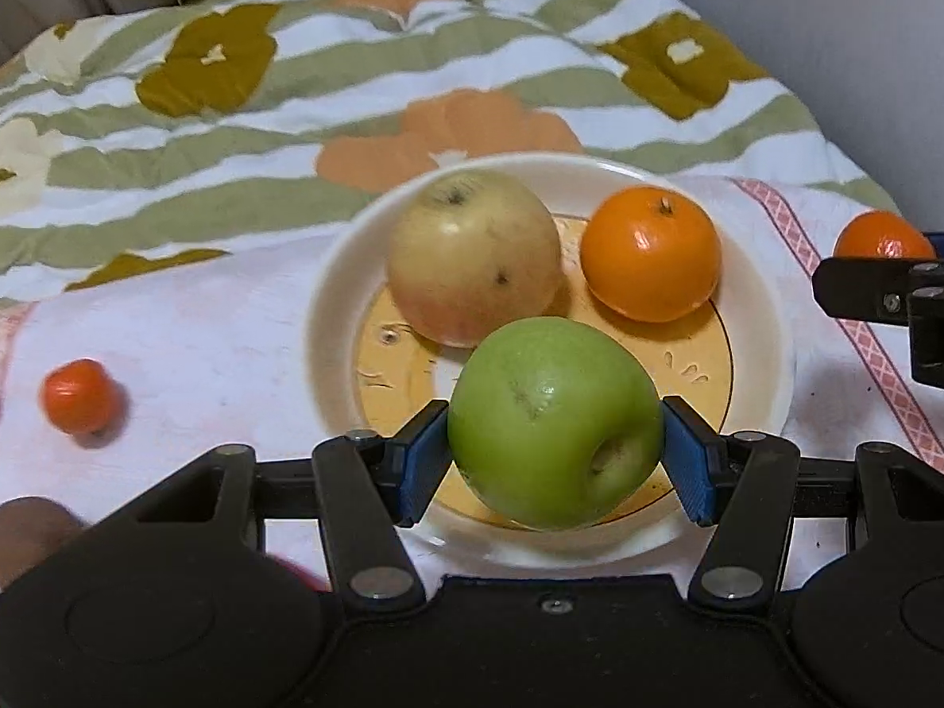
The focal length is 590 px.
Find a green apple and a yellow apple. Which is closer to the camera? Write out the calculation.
Green apple: pixel (555, 415), depth: about 12.0 cm
Yellow apple: pixel (476, 247), depth: about 21.2 cm
Depths: 12.0 < 21.2
Closer: green apple
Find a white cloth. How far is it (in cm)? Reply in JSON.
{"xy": [202, 344], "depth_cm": 24.6}
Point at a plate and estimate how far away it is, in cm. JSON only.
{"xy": [374, 373], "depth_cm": 23.7}
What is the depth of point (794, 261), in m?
0.30
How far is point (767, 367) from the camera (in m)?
0.22
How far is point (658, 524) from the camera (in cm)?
17.6
